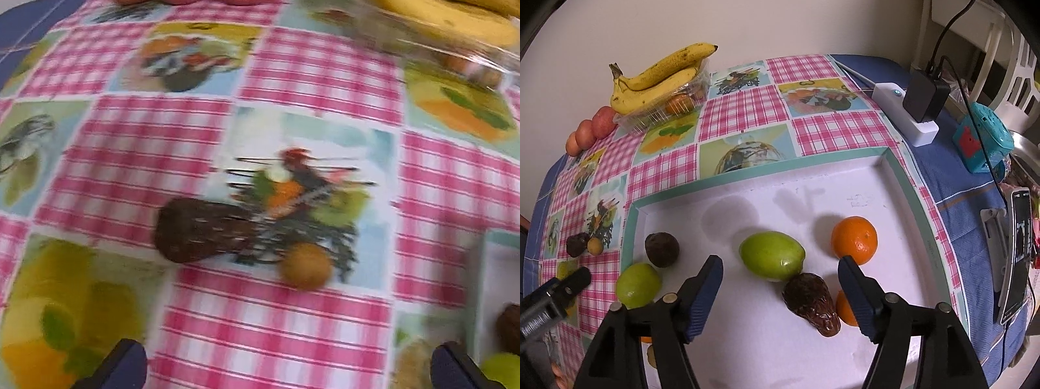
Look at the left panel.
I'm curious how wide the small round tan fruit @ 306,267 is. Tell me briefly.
Edge to edge, the small round tan fruit @ 306,267 spans 2.8 cm.
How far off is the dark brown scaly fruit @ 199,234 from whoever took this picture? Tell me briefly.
In this image, the depth of the dark brown scaly fruit @ 199,234 is roughly 17.2 cm.
